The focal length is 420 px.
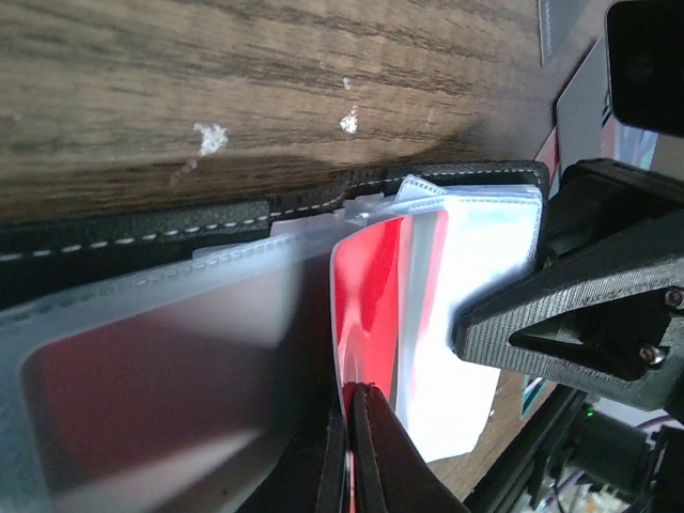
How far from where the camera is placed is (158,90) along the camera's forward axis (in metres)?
0.060

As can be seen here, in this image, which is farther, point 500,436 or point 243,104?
point 500,436

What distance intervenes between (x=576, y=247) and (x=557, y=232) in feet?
0.044

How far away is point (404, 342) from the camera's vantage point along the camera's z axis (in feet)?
0.388

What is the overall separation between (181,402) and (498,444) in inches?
9.71

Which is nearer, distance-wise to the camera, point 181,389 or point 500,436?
point 181,389

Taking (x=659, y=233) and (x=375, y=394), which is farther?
(x=659, y=233)

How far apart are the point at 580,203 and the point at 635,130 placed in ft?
0.740

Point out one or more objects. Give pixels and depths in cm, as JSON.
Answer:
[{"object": "red credit card", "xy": [374, 278], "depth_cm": 9.8}]

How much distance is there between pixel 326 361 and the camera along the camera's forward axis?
0.100 meters

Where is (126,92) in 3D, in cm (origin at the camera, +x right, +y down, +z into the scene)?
(-3.0, -2.3, 5.7)

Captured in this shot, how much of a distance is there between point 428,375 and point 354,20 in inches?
3.91

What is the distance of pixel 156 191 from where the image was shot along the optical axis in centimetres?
6.3

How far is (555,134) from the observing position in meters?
0.188

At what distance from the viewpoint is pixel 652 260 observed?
0.371 ft

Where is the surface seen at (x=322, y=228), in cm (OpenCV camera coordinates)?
(-0.5, -0.6, 8.0)

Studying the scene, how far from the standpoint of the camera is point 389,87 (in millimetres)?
96

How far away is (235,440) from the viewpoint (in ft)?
0.279
